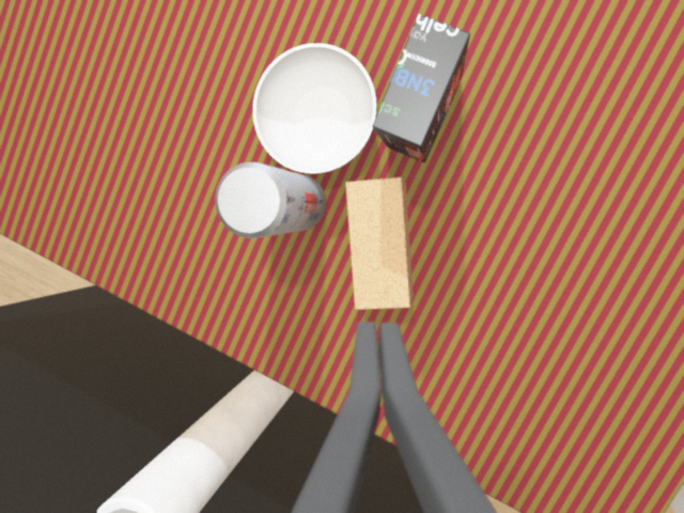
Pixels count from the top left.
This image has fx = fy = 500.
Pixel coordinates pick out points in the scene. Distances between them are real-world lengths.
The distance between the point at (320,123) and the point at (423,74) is 15.5 cm.
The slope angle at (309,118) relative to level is 0 degrees.
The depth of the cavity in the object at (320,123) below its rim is 3.6 cm.
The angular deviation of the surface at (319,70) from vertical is 49 degrees.
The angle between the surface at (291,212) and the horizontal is 90 degrees.
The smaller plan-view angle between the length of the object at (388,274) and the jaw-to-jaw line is 84 degrees.
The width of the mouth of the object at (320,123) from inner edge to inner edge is 10.4 cm.
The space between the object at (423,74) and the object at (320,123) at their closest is 1.4 cm.
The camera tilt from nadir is 12 degrees.
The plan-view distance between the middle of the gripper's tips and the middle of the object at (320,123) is 15.1 cm.
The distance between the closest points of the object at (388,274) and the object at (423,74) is 2.2 cm.
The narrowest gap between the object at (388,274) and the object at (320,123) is 1.7 cm.
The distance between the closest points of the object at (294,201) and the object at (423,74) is 7.1 cm.
